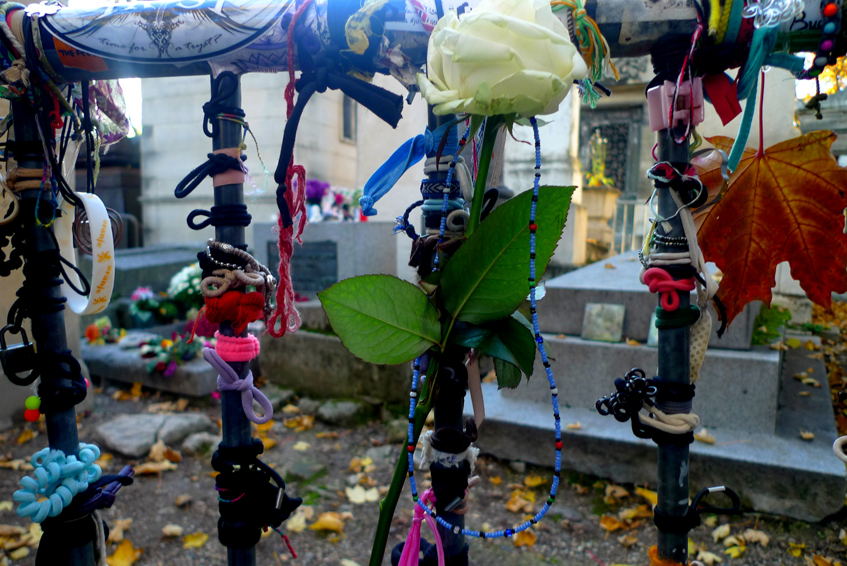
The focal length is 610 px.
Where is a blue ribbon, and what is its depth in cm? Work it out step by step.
Position in the image: (404, 164)
Edges: (359, 201), (454, 124)
Span in pixels = √((454 - 359)² + (201 - 124)²) = 122 px
Actual span ≈ 7.0 cm
Depth = focal length · actual span / span in pixels = 610 · 7.0 / 122 = 35.0 cm
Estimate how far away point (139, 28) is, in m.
0.370
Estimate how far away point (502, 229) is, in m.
0.304
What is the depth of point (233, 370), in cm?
40.4
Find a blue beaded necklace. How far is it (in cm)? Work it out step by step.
Position in the image: (546, 365)
Edges: (474, 534), (532, 118)
Span in pixels = √((532 - 474)² + (534 - 118)²) = 420 px
Actual span ≈ 21.1 cm
Depth = focal length · actual span / span in pixels = 610 · 21.1 / 420 = 30.6 cm
